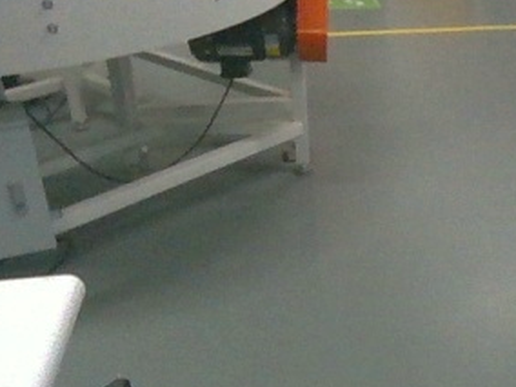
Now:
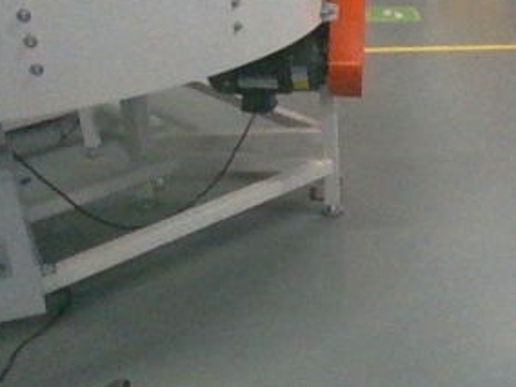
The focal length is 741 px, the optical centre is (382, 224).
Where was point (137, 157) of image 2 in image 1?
[125, 125]
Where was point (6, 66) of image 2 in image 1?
[26, 25]
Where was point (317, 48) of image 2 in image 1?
[286, 19]
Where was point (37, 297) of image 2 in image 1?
[49, 234]
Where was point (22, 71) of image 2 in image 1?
[40, 29]
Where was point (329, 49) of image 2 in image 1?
[297, 20]
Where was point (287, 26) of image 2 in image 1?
out of view
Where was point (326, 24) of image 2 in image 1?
out of view
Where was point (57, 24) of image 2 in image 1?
out of view
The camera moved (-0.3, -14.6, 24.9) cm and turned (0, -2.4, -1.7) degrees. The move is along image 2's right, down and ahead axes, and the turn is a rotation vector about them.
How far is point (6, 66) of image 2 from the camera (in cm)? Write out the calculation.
In image 1: (26, 25)
Lens distortion: small
With the camera's turn undone = (26, 25) rotated by (0, 2.4, 1.7) degrees = (69, 19)
Disparity in x = 69 - 6 = 63 px
Pixels from centre = 69 - 382 = -313 px
Depth = (focal length * move right - pixels from centre * move ahead) / disparity = (741 * (-0.3) - (-313) * 24.9) / 63 = (-222.3 - (-7793.7)) / 63 = 7571.4 / 63 = 120.2 cm
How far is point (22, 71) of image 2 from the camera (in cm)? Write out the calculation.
In image 1: (40, 29)
Lens distortion: small
With the camera's turn undone = (40, 29) rotated by (0, 2.4, 1.7) degrees = (83, 23)
Disparity in x = 83 - 22 = 61 px
Pixels from centre = 83 - 382 = -299 px
Depth = (focal length * move right - pixels from centre * move ahead) / disparity = (741 * (-0.3) - (-299) * 24.9) / 61 = (-222.3 - (-7445.1)) / 61 = 7222.8 / 61 = 118.4 cm
